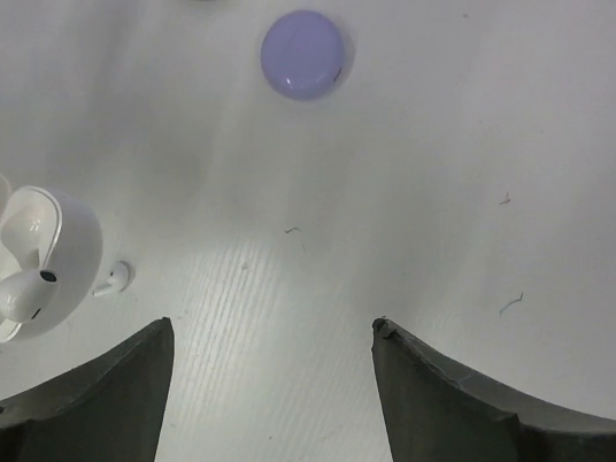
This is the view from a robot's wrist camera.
Q: If the lilac disc were moved slightly leftward in the frame, would it get farther from the white earbud at pixel (23,293) in the image?
A: no
Q: To drag a selection box from the center of the lilac disc to the center of the white earbud at pixel (23,293) in top-origin pixel coordinates, would the y displacement be positive or negative?
A: positive
Q: To move the view from the white earbud at pixel (23,293) over to the lilac disc, should the camera pan left or right?
A: right
Q: If the camera faces along -z, as in OpenGL, which would have the smaller z coordinate, the white earbud at pixel (23,293) or the lilac disc?
A: the lilac disc
Q: Were both items moved onto the same ray from the camera without changing their distances, which would be the occluded one, the lilac disc or the white earbud at pixel (23,293)?
A: the lilac disc
